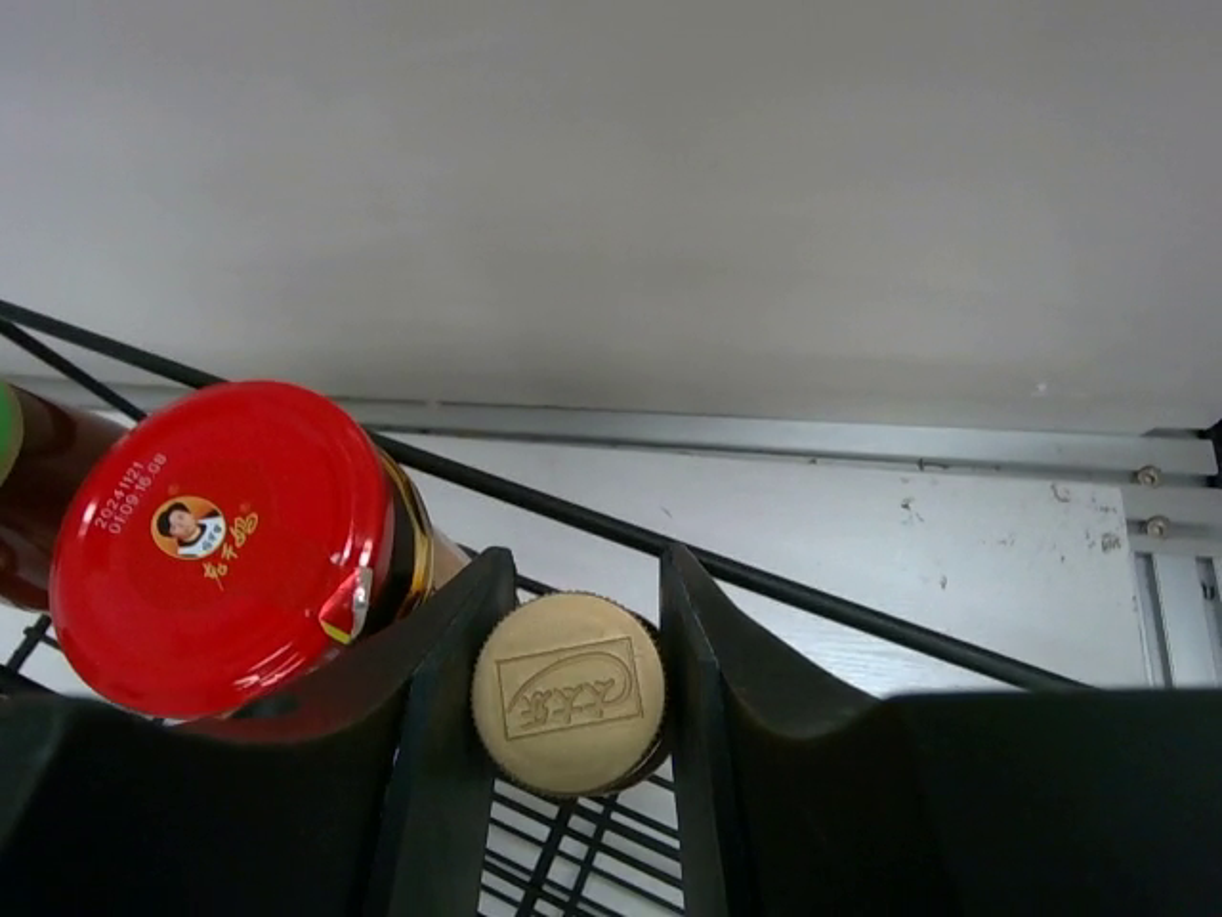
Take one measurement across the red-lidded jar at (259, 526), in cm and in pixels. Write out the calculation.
Real size ≈ 6.5 cm
Endpoints: (61, 643), (380, 455)
Apparent size = √((380 − 61)² + (643 − 455)²) = 370 px
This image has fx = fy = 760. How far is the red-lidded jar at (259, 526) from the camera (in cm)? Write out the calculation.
Depth = focal length × real size / apparent size = 760 × 6.5 / 370 = 13.4 cm
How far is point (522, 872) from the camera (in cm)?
36.0
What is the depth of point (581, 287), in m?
0.366
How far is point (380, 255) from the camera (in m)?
0.361
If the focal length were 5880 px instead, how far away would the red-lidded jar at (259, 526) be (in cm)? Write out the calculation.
Depth = focal length × real size / apparent size = 5880 × 6.5 / 370 = 103.3 cm
